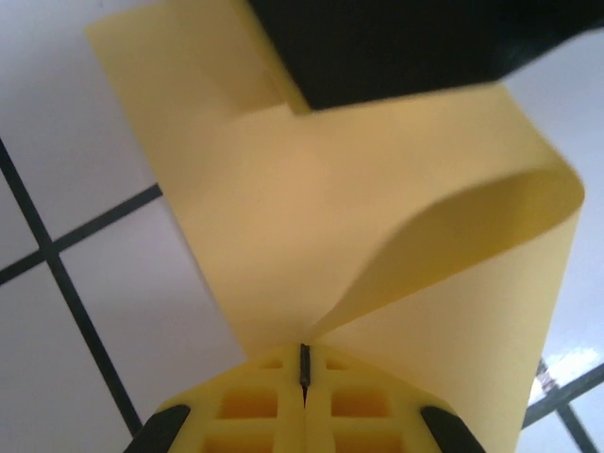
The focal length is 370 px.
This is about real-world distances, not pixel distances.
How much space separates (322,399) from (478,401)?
0.054 m

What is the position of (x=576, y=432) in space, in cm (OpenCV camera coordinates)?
(7.1, 5.2, 9.5)

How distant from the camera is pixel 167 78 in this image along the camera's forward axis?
0.106 metres

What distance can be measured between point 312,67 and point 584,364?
0.101 metres

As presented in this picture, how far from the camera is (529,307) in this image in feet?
0.322

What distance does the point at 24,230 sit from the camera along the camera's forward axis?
0.338 feet

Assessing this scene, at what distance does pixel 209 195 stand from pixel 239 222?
0.011 meters

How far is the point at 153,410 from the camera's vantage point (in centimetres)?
9.8

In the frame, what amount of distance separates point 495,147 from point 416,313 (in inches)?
1.98

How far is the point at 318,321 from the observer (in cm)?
9.9

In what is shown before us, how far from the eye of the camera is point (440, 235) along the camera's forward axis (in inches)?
3.97

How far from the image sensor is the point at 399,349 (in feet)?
0.324

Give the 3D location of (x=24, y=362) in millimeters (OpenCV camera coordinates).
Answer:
(-75, 36, 100)

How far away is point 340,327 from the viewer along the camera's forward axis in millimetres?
99
